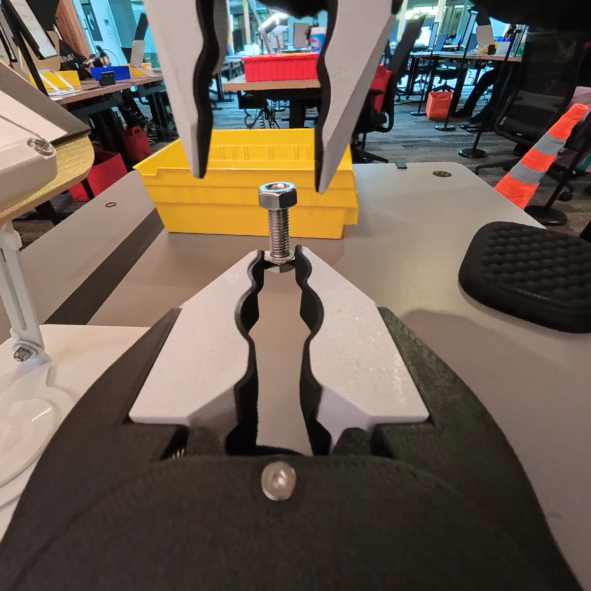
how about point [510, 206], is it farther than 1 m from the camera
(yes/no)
no
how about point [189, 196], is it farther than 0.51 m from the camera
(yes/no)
no
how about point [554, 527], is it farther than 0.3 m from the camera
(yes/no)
no
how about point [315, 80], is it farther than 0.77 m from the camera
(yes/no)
yes
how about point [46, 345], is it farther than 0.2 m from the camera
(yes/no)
yes
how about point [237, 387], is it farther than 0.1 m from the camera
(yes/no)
no
